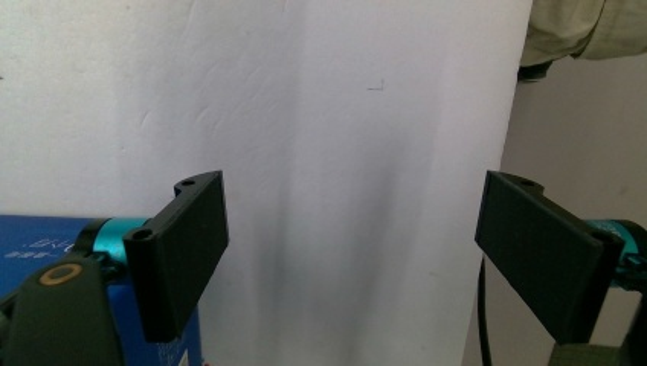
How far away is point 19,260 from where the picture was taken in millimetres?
110

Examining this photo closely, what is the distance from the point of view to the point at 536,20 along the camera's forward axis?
0.919 ft

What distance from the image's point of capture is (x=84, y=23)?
13.8 centimetres

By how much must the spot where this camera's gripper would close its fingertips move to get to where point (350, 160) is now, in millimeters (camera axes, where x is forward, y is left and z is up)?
(43, -3, 18)

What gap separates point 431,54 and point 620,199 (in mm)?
959

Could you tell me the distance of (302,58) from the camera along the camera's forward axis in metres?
0.144

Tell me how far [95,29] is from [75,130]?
46mm

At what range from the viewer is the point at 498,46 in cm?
14.3

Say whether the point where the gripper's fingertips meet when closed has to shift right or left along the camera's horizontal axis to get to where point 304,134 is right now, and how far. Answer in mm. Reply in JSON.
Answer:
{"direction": "left", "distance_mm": 18}

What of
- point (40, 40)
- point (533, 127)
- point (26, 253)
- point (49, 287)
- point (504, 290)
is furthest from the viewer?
point (504, 290)

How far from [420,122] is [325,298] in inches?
4.04

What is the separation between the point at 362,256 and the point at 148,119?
12.2 cm

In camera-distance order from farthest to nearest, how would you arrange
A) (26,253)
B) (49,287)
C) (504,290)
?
(504,290), (26,253), (49,287)

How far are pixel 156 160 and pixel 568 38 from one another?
0.344m

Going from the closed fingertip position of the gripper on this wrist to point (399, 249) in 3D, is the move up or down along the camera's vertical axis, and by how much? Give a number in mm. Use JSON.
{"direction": "down", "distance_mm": 27}

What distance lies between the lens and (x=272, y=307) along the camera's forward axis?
0.178m

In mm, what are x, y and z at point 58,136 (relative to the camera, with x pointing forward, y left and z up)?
(151, 122, 21)

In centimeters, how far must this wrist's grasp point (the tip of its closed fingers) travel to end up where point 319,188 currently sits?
4.8

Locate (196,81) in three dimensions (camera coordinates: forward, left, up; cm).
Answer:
(14.6, 5.6, 4.5)

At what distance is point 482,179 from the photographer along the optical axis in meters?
0.161

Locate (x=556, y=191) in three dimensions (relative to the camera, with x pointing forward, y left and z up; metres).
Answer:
(0.802, -0.567, -0.020)

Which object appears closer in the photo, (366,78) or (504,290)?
(366,78)

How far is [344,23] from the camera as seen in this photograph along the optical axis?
0.140 metres

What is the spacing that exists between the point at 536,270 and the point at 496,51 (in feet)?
0.343

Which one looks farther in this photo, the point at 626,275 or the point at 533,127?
the point at 533,127

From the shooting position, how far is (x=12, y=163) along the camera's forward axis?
0.154 meters
